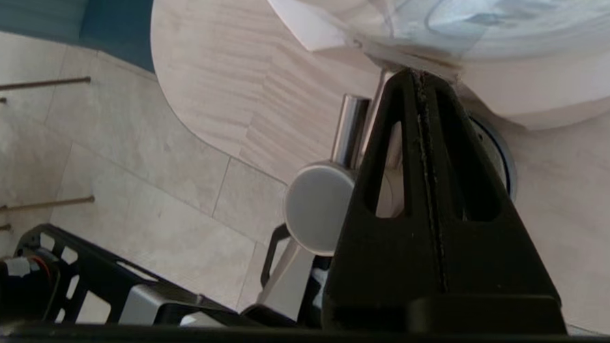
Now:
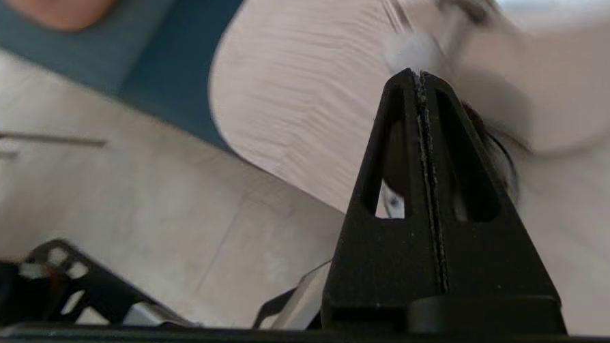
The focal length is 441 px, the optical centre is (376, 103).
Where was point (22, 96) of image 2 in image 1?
out of view
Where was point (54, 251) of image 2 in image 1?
[43, 236]
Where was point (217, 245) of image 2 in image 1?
[223, 168]
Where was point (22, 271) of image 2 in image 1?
[10, 271]
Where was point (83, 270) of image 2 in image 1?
[74, 255]
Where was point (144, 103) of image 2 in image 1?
[107, 48]
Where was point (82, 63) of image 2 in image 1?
[25, 15]
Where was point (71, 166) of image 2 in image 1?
[64, 105]
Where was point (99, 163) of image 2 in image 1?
[90, 99]
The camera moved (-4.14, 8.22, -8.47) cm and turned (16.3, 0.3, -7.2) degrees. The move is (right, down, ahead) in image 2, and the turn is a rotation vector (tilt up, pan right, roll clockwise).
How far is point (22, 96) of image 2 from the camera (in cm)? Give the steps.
Same point in image 1: out of view, so can't triangulate
Depth ≈ 205.4 cm
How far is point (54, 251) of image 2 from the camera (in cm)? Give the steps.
Same point in image 1: (43, 236)
Lens distortion: small
With the camera's turn undone = (43, 236) rotated by (-16.3, -0.3, 7.2) degrees = (-27, 339)
Shift in y = 339 − 251 = 88 px
Pixels from centre = 339 − 103 = 236 px
Depth = (focal length × move down − pixels from centre × move ahead) / shift = (441 × 8.22 − 236 × (-8.47)) / 88 = (3625.02 − (-1998.92)) / 88 = 5623.94 / 88 = 63.9 cm
